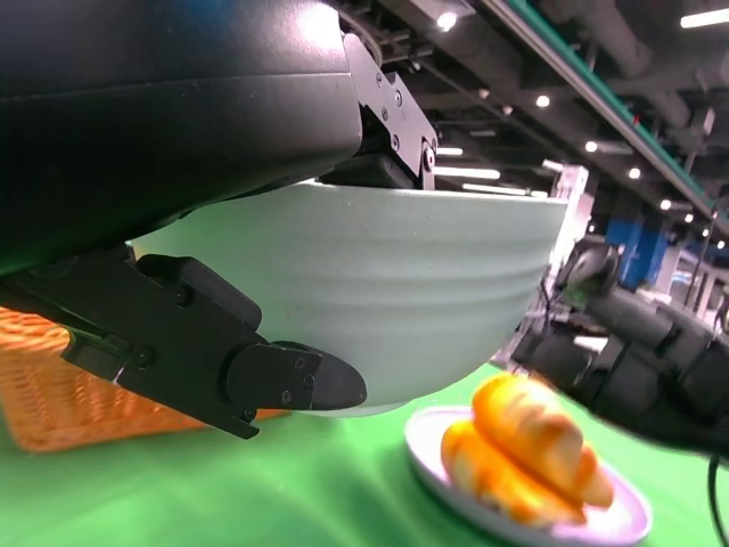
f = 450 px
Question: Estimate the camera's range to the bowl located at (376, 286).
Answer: 0.146 meters

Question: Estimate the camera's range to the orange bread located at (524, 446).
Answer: 0.290 meters

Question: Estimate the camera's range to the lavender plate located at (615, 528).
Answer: 0.314 meters

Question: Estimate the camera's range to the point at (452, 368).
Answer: 0.188 meters

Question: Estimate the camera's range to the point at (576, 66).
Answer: 4.310 meters

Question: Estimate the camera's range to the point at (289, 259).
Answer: 0.140 meters

